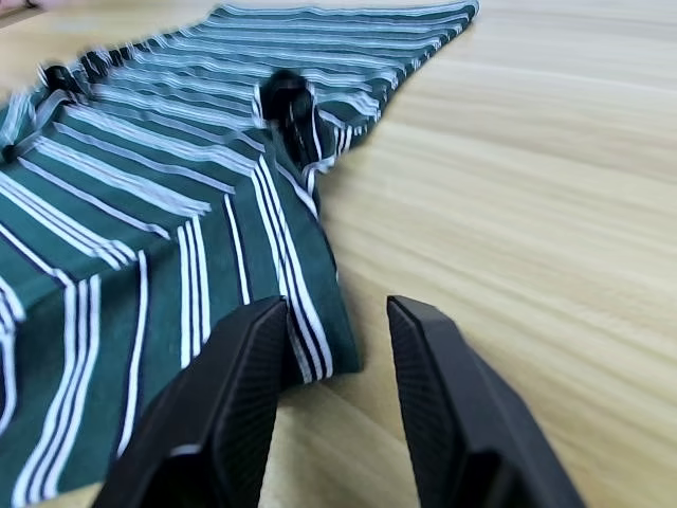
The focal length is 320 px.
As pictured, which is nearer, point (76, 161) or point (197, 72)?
point (76, 161)

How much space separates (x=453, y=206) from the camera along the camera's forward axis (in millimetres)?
140

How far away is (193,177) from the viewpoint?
0.545 feet

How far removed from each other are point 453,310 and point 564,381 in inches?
1.42

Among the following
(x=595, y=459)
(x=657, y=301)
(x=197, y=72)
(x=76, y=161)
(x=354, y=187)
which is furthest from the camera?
(x=197, y=72)

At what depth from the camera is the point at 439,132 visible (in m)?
0.173

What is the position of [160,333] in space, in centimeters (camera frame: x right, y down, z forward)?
(-6.4, 2.2, 11.5)

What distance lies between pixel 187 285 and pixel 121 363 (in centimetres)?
3.4

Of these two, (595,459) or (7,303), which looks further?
(7,303)

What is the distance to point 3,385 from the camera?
10.7cm

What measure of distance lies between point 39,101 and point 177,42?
0.148 meters

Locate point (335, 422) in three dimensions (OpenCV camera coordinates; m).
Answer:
(-0.001, 0.044, 0.094)

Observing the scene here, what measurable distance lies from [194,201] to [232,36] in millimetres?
262

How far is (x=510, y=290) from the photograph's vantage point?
112 millimetres

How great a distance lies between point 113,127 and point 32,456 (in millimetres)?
209

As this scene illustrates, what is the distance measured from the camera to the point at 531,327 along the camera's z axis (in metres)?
0.103

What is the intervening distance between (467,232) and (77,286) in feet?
0.503

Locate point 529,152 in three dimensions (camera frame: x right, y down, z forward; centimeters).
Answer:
(9.1, -5.8, 15.4)

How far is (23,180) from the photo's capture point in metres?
0.190

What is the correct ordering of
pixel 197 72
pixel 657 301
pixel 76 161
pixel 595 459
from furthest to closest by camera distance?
pixel 197 72 > pixel 76 161 > pixel 657 301 > pixel 595 459

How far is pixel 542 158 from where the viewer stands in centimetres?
15.0

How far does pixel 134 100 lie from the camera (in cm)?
24.9
